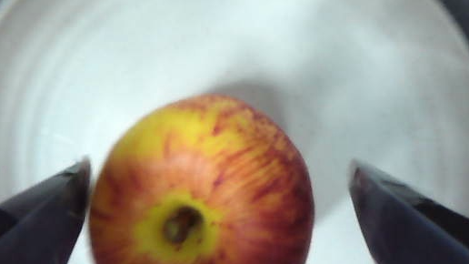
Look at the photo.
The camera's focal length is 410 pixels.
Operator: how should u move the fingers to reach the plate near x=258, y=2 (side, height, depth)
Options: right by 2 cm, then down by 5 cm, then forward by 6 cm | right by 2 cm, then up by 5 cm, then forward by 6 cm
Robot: right by 2 cm, then up by 5 cm, then forward by 6 cm
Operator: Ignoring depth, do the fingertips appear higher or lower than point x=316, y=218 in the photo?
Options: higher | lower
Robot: higher
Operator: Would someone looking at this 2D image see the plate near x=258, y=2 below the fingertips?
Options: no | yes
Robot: no
